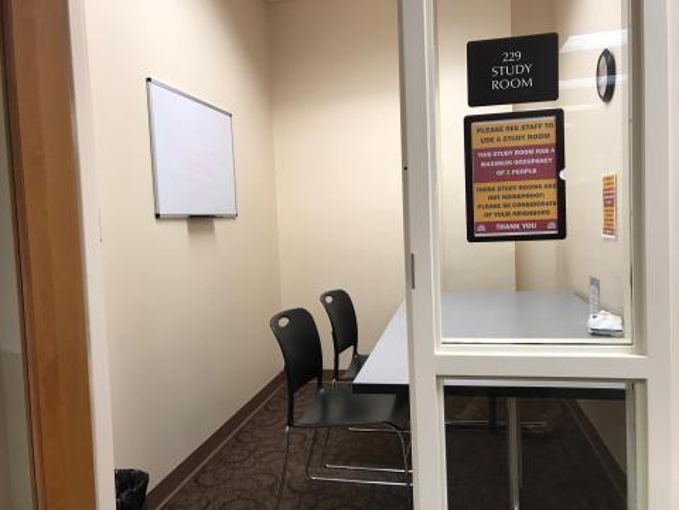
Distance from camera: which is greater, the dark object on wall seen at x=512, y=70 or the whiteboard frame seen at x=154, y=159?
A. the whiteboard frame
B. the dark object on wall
A. the whiteboard frame
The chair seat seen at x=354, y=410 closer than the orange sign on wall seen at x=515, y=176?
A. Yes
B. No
B. No
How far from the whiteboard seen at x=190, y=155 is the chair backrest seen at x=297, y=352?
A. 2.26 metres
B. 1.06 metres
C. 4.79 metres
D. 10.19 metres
B. 1.06 metres
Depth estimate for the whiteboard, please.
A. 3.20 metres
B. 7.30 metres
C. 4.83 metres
A. 3.20 metres
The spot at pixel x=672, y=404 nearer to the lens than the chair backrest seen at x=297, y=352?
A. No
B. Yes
B. Yes
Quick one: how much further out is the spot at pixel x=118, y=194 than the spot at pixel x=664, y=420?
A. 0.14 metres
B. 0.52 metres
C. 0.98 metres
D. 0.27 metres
C. 0.98 metres
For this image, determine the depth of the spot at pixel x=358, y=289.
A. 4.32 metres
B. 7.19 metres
A. 4.32 metres
